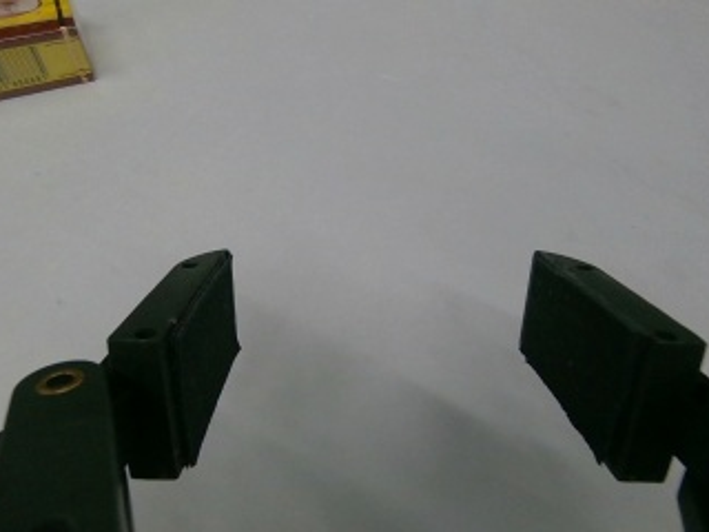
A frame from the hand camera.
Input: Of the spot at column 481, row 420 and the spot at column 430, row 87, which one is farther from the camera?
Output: the spot at column 430, row 87
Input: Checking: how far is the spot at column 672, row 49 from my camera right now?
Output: about 23.8 cm
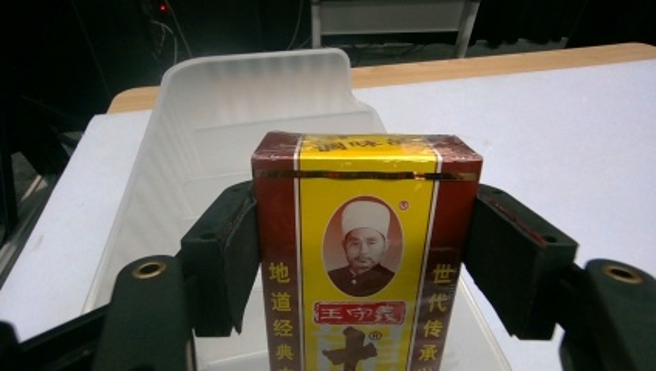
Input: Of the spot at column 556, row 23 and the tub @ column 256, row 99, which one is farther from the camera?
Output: the spot at column 556, row 23
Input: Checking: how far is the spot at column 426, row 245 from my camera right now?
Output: about 8.6 cm
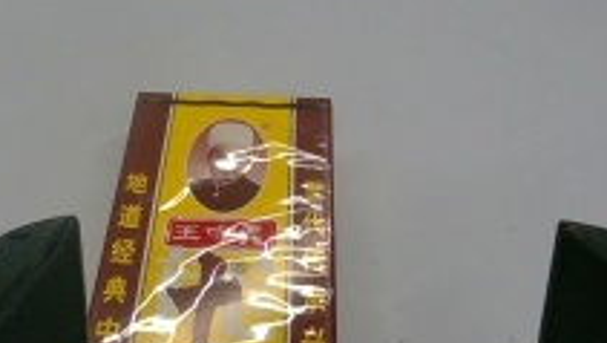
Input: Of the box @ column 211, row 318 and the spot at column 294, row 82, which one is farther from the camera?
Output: the spot at column 294, row 82
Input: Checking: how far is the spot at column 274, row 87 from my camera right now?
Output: about 22.6 cm
